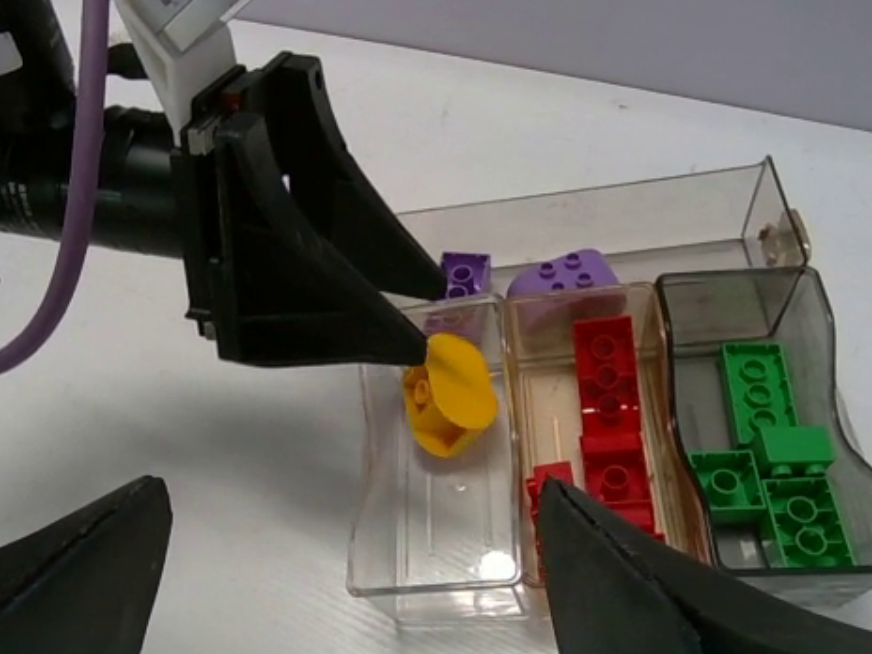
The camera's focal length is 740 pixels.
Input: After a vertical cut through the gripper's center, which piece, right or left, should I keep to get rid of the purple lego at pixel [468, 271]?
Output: left
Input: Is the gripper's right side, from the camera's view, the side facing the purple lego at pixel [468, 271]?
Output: yes
